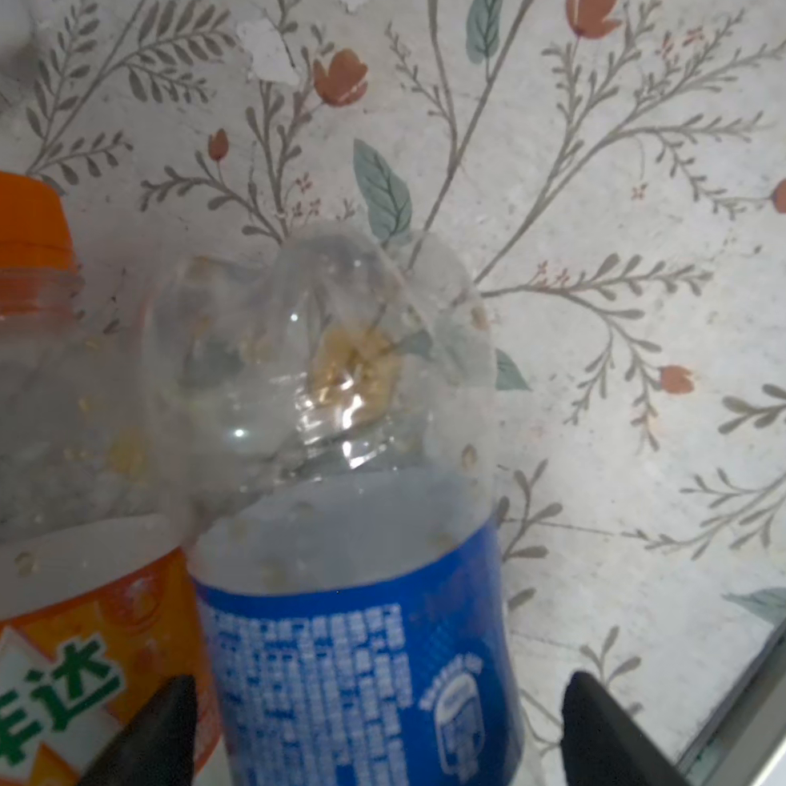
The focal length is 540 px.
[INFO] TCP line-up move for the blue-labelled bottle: right 0 centimeters; up 2 centimeters
